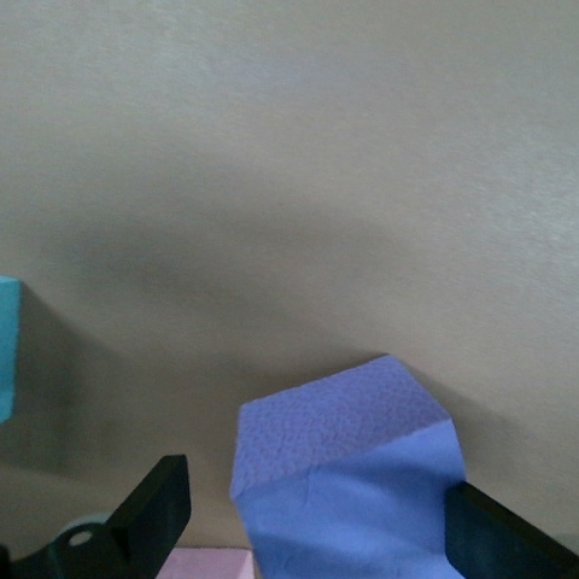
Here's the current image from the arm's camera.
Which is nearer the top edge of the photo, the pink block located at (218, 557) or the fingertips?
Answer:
the fingertips
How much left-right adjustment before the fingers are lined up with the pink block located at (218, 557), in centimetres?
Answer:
4.5 left
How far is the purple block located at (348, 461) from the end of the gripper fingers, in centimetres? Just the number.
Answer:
4.5
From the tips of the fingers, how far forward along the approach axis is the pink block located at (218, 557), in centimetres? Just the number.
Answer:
1.9
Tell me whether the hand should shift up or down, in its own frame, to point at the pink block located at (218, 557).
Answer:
down
